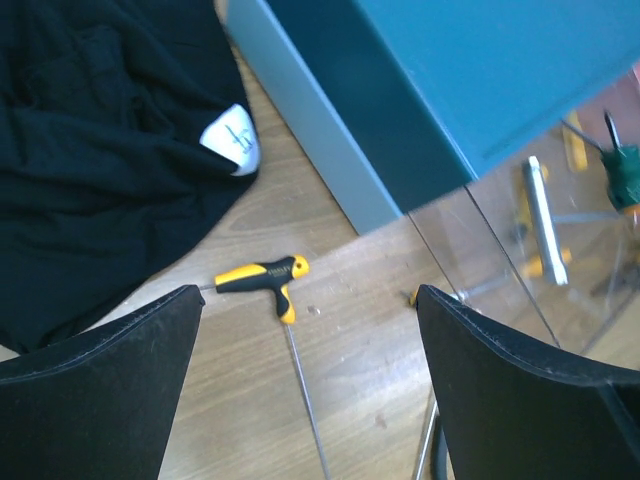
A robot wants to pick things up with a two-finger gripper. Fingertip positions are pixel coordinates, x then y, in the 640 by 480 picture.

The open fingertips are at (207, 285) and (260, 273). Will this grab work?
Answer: No

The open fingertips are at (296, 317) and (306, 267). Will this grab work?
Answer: No

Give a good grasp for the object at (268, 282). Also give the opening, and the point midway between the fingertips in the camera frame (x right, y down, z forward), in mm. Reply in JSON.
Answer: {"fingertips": [[243, 250], [290, 338]], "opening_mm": 82, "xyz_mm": [-46, 42, 327]}

